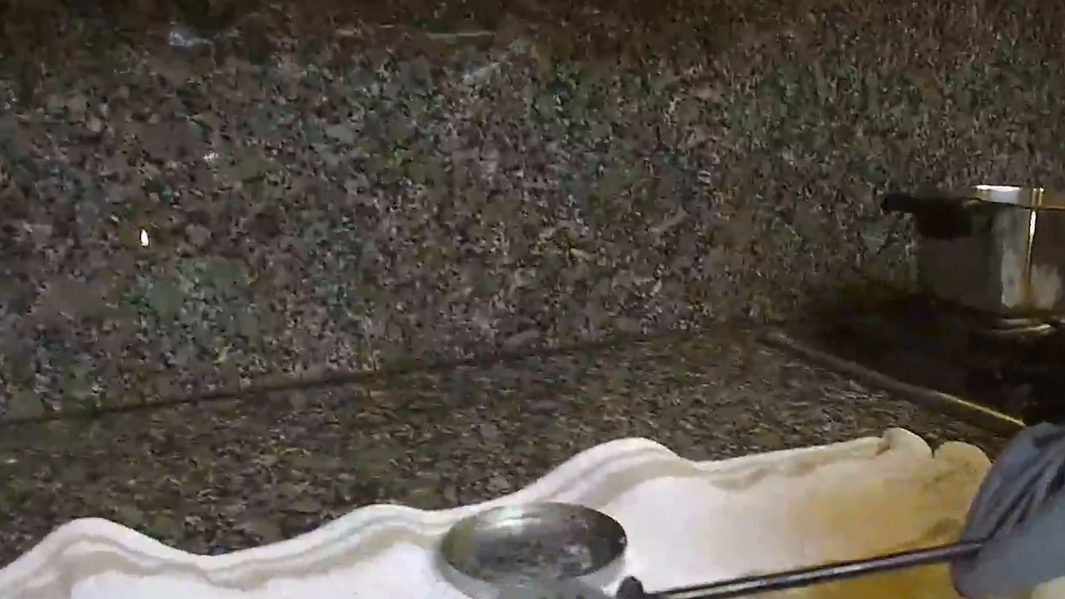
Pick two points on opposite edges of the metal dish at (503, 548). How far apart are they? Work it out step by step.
Physical size ≈ 8.5 cm
Edge pixels: (438, 559), (626, 537)
Apparent size = √((626 - 438)² + (559 - 537)²) = 189 px
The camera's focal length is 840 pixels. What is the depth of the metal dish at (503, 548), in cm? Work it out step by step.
Depth = focal length · physical size / apparent size = 840 · 8.5 / 189 = 37.8 cm
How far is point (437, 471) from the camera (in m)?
0.487
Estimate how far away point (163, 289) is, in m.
0.580
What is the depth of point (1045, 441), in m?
0.248
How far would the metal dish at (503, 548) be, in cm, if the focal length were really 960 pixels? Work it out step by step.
Depth = focal length · physical size / apparent size = 960 · 8.5 / 189 = 43.2 cm
